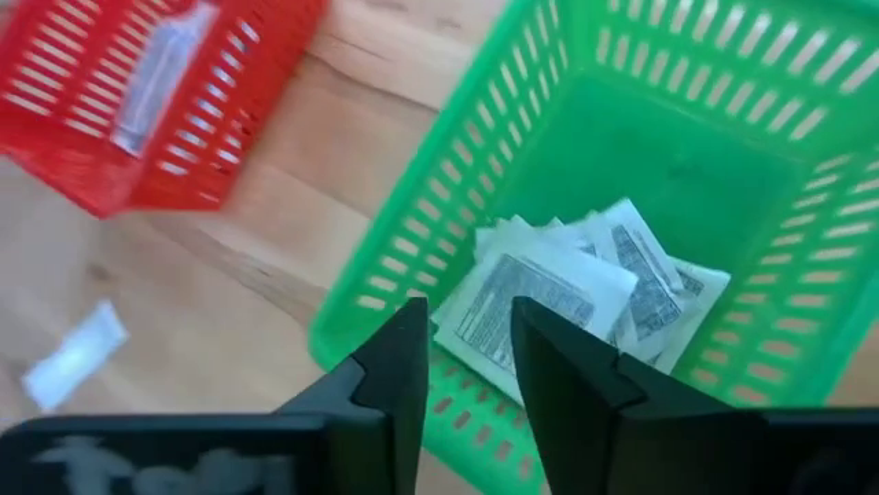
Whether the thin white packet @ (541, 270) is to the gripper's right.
yes
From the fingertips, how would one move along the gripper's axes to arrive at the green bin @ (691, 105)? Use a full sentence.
The fingertips will meet the green bin @ (691, 105) after a gripper-frame move of 8.0 centimeters to the right, 4.7 centimeters up and 7.1 centimeters forward.
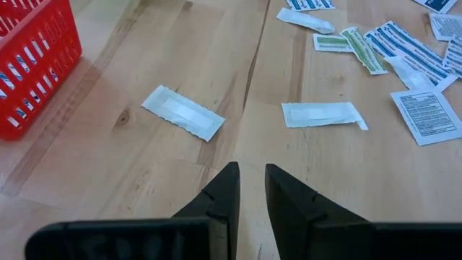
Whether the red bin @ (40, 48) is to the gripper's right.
no
